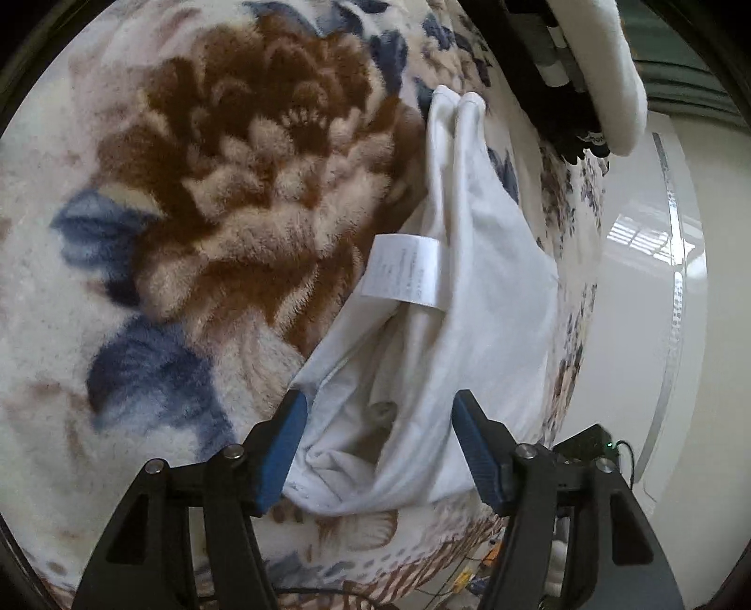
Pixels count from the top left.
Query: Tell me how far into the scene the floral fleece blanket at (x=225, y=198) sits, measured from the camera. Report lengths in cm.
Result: 7.9
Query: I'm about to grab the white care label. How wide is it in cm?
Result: 3.0
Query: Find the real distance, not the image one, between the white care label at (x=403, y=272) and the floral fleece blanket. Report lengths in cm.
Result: 7.1
